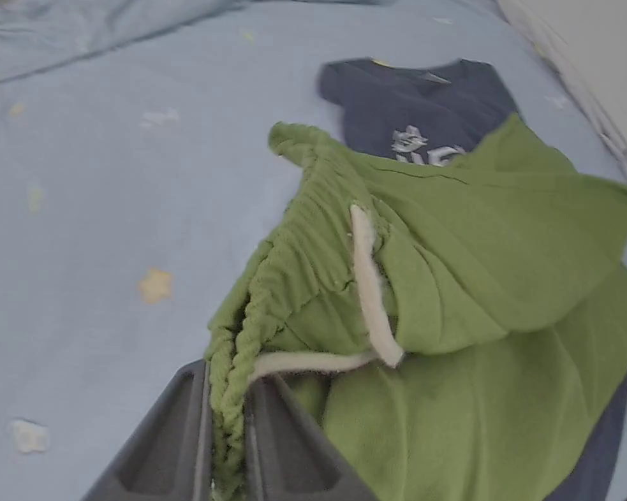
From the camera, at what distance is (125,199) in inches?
13.19

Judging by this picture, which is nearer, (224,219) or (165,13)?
(224,219)

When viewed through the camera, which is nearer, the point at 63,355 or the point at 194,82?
the point at 63,355

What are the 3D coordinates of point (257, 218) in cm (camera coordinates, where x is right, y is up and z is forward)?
(-5.7, 3.3, 33.9)

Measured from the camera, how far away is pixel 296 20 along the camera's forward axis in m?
0.504

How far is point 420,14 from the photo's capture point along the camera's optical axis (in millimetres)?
537

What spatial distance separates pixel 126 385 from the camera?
0.258 metres

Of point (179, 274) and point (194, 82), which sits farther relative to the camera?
point (194, 82)

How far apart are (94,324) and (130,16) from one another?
0.549 metres

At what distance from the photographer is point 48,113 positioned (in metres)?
0.385

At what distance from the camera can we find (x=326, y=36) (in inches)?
19.07

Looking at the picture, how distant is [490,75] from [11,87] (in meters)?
0.850

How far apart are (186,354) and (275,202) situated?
17.6 centimetres

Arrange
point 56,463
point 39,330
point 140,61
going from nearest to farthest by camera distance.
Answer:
point 56,463, point 39,330, point 140,61

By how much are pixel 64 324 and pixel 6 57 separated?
24.70 inches

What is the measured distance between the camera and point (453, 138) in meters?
0.369

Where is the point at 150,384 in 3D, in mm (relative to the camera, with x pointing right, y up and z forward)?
(-137, -123, 263)

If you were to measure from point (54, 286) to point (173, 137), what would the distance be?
0.763 ft

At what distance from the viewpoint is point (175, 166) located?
0.358m

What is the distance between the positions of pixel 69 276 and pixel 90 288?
3.2 cm

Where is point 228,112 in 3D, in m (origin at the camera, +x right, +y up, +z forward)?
(-0.106, 0.180, 0.399)

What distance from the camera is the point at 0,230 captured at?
0.299 m

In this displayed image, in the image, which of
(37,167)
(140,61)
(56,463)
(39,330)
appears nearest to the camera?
(56,463)
